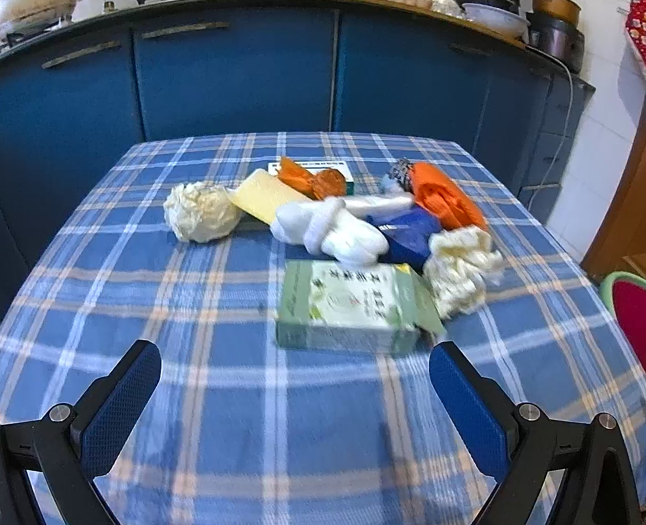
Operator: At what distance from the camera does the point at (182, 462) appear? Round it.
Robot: The point at (182, 462) sits about 5 in away.
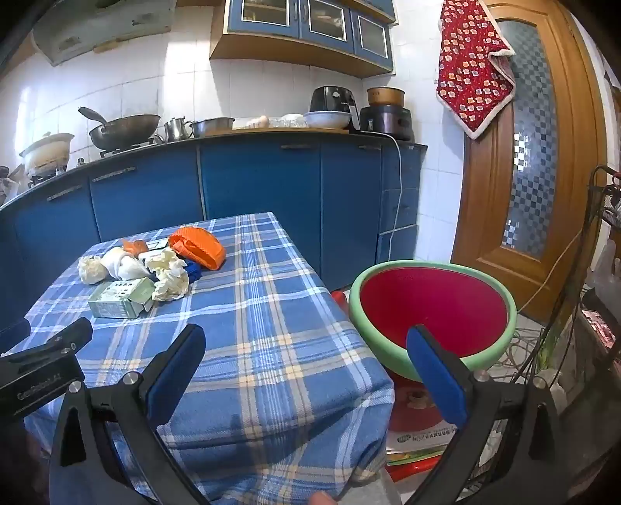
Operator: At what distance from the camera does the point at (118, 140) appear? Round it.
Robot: The point at (118, 140) sits about 24 in away.
